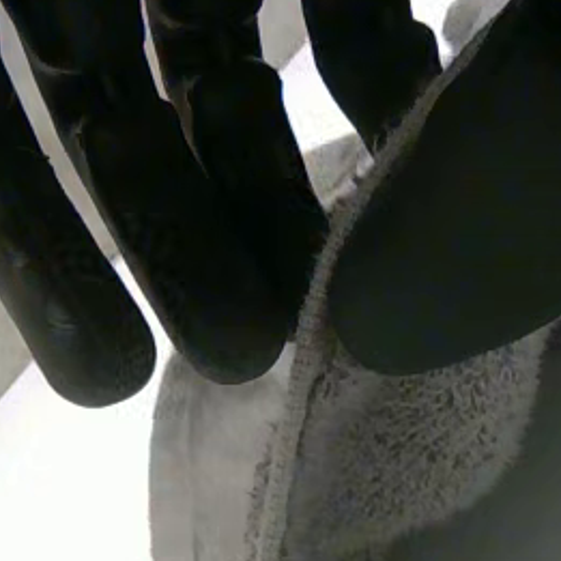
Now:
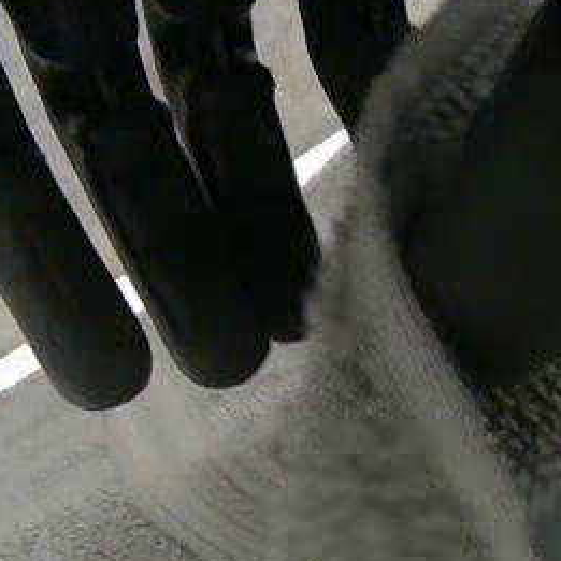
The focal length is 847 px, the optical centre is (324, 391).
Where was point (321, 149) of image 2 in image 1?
hidden
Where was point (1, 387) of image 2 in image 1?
out of view
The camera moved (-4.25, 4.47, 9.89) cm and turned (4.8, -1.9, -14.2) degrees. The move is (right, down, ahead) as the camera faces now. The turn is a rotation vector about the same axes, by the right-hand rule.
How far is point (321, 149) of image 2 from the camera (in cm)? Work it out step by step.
Same point in image 1: hidden, so can't triangulate
Depth by eye ≈ 66.3 cm
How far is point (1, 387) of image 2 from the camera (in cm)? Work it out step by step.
Same point in image 1: out of view, so can't triangulate
Depth by eye ≈ 55.4 cm
